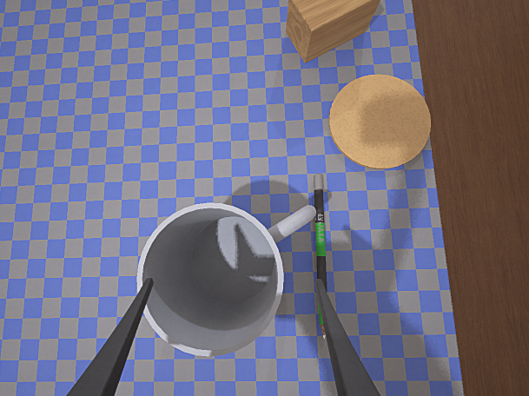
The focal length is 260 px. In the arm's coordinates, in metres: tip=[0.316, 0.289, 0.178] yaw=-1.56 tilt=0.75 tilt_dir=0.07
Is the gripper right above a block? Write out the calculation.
Block: at (332, 10)
Where the gripper would land if it went straight down: (249, 258)
Offset right in the picture ≈ 0.072 m
Offset up in the picture ≈ 0.210 m
Picture right, in the arm's axes = (cos(yaw), sin(yaw)) = (cos(-1.56), sin(-1.56)) = (0.011, -1.000)
Picture up, in the arm's axes = (-sin(yaw), cos(yaw)) = (1.000, 0.011)
Move = offset right × picture right + offset up × picture up = 0.072 × (0.011, -1.000) + 0.210 × (1.000, 0.011) = (0.211, -0.070) m
Goal = tip + move = (0.316, 0.289) + (0.211, -0.070) = (0.527, 0.219) m
Distance to move = √(0.211² + (-0.070)²) = 0.222 m
Lined up (within 0.02 m)? 0.222 ≥ 0.02, so no
